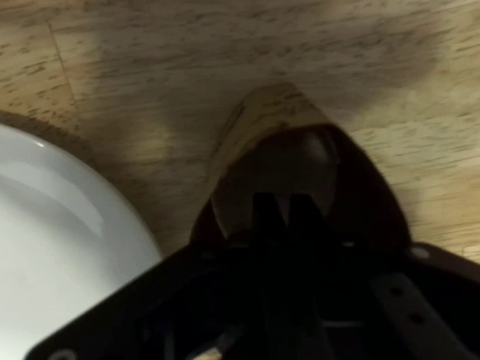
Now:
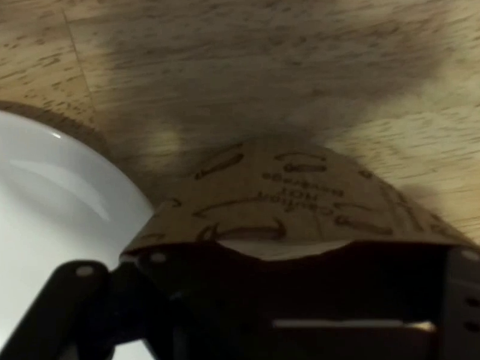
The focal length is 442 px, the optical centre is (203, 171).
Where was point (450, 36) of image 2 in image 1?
[433, 47]
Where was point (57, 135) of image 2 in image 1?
[41, 144]
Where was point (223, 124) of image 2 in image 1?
[209, 133]
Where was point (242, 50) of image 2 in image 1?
[228, 59]
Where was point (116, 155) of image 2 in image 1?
[102, 163]
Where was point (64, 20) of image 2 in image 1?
[48, 29]
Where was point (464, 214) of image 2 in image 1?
[447, 221]
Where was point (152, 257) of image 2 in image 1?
on the gripper
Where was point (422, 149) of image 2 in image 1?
[406, 157]
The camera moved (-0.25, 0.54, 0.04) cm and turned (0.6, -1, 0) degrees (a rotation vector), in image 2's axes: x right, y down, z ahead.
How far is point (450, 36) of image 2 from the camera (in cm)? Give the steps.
In image 1: (433, 47)
Lens distortion: small
Without the rotation = (433, 47) rotated by (-0.6, 1, 0) degrees = (442, 51)
Parallax in y = 51 - 36 = 15 px
Pixels from centre = 51 - 171 = -120 px
Depth = (focal length * move down - pixels from centre * move ahead) / parallax = (442 * 0.54 - (-120) * 0.04) / 15 = (238.68 - (-4.8)) / 15 = 243.48 / 15 = 16.2 cm
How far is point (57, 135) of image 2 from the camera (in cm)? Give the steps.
In image 1: (41, 144)
Lens distortion: small
Without the rotation = (41, 144) rotated by (-0.6, 1, 0) degrees = (50, 149)
Parallax in y = 149 - 135 = 14 px
Pixels from centre = 149 - 171 = -22 px
Depth = (focal length * move down - pixels from centre * move ahead) / parallax = (442 * 0.54 - (-22) * 0.04) / 14 = (238.68 - (-0.88)) / 14 = 239.56 / 14 = 17.1 cm
